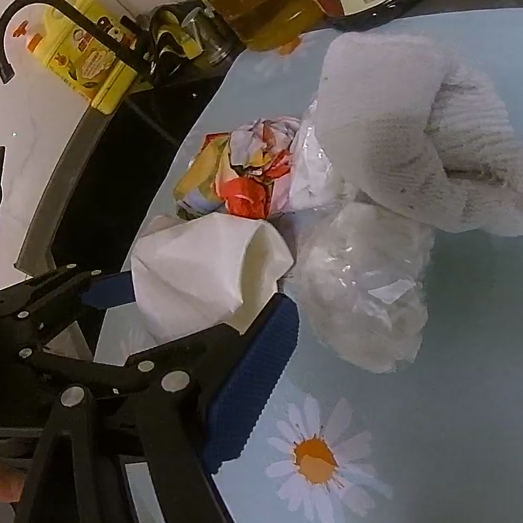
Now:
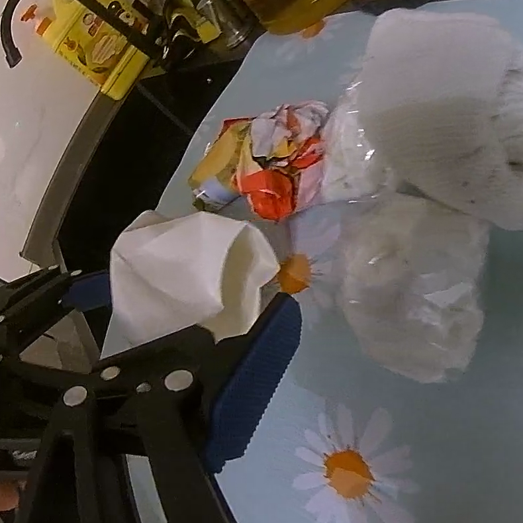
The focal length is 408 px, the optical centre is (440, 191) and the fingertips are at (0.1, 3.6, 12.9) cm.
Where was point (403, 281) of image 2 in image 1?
[352, 279]
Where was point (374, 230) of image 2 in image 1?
[329, 234]
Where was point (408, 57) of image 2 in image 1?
[355, 77]
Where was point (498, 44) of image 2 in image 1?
[431, 63]
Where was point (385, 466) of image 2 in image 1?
[347, 452]
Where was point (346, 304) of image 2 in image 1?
[305, 301]
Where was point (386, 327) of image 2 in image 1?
[340, 321]
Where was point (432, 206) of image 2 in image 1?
[380, 212]
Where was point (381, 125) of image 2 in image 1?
[333, 139]
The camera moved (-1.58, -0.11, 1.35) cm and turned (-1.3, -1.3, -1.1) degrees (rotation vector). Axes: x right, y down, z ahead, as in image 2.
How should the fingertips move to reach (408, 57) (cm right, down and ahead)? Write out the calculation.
Same point in image 1: (355, 77)
Lens distortion: small
Corrected for the turn = (355, 77) rotated by (1.3, 1.3, 1.1) degrees = (366, 66)
Disparity in x = 366 - 408 = -42 px
Pixels from centre = 366 - 440 = -74 px
Depth = (focal length * move right - pixels from centre * move ahead) / disparity = (408 * (-1.58) - (-74) * 1.35) / (-42) = (-644.64 - (-99.9)) / (-42) = -544.74 / (-42) = 13.0 cm
Right of the camera ~ -1.1 cm
Down from the camera ~ -4.4 cm
Offset = (right, down, depth) - fingertips = (-1.1, -4.4, 13.0) - (0.1, 3.6, 12.9) = (-1.2, -8.0, 0.1) cm
Would the fingertips close on that exact spot? no
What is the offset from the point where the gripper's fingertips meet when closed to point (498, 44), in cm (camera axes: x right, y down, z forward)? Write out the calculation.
Same point in image 1: (431, 63)
Lens distortion: too large to triangulate
Estimated depth ~ 11.3 cm
Right of the camera ~ 1.7 cm
Down from the camera ~ -4.3 cm
Offset = (right, down, depth) - fingertips = (1.7, -4.3, 11.3) - (0.1, 3.6, 12.9) = (1.6, -7.9, -1.6) cm
Would the fingertips close on that exact spot? no
